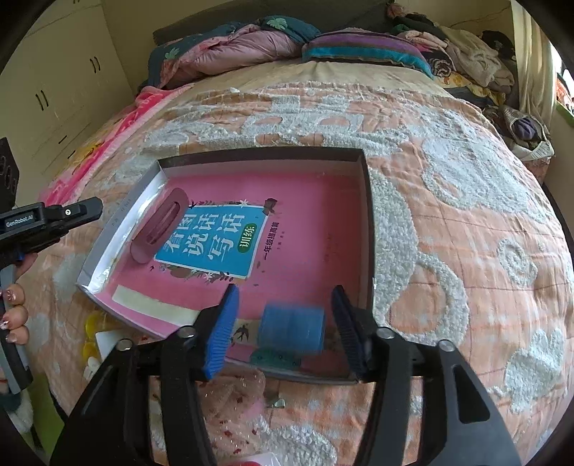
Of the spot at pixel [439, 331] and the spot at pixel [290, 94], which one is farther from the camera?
The spot at pixel [290, 94].
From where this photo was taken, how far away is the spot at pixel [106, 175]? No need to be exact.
16 inches.
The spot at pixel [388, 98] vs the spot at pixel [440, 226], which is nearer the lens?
The spot at pixel [440, 226].
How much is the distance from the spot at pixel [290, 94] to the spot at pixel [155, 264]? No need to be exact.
19 inches.
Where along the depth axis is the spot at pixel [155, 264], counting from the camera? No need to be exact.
8 inches.
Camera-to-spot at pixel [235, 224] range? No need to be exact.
9 inches.
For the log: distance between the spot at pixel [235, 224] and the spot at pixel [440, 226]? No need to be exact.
9 inches.
